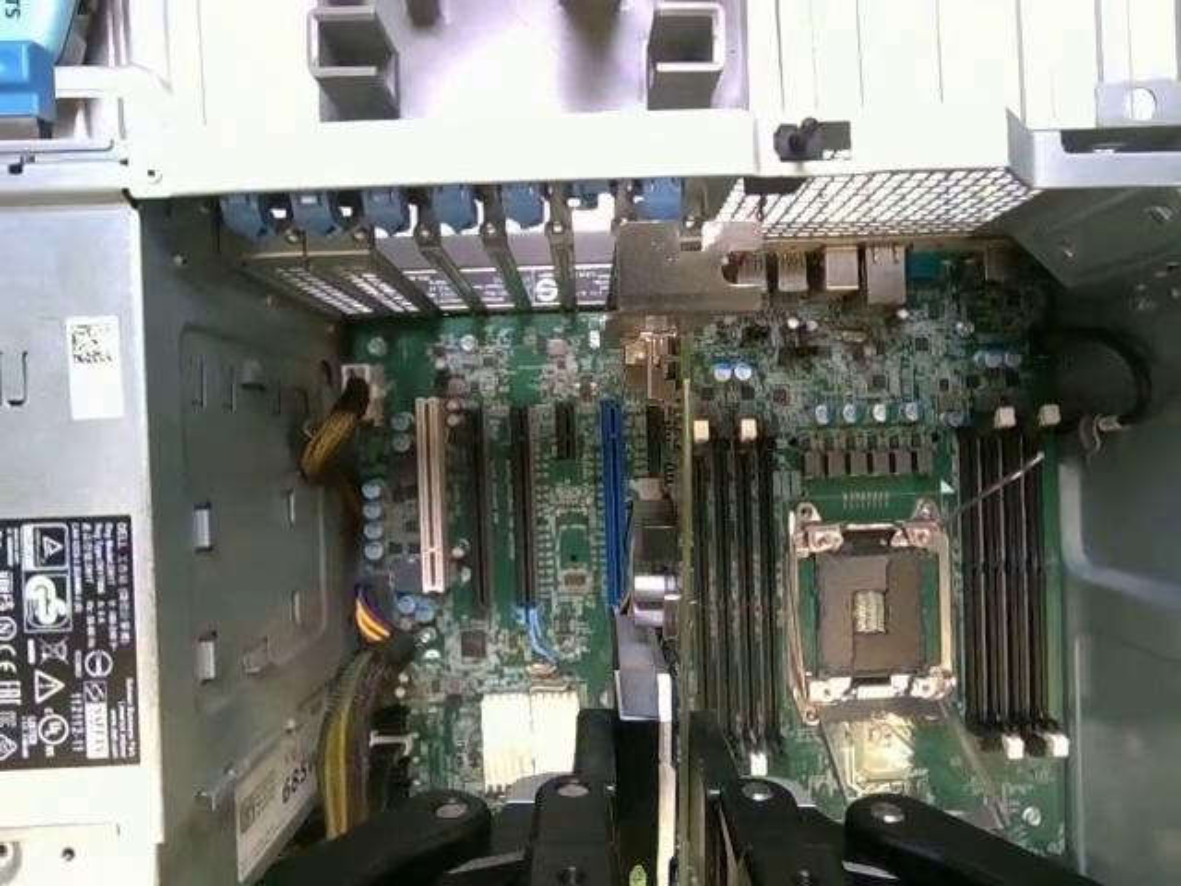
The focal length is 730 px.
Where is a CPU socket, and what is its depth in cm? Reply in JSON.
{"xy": [871, 637], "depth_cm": 33.1}
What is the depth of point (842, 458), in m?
0.33
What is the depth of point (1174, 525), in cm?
26.9
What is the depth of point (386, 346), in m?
0.33
